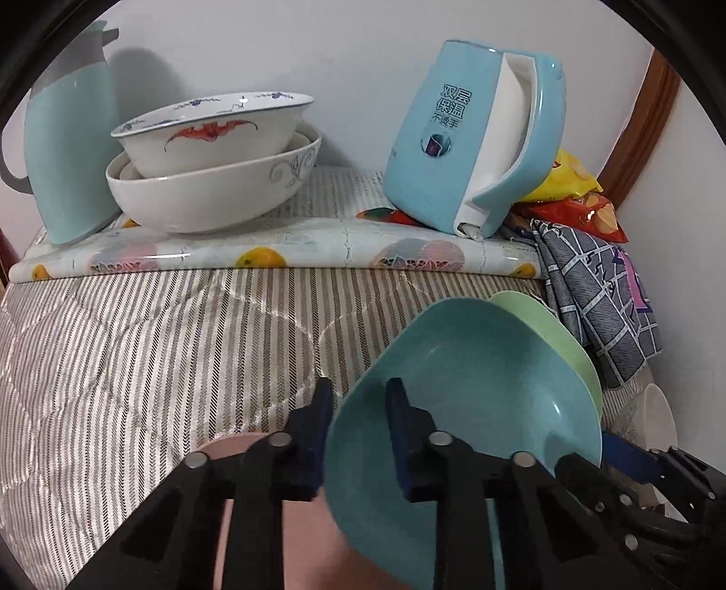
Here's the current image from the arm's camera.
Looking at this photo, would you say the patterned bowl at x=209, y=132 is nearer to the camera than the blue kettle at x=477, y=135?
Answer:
yes
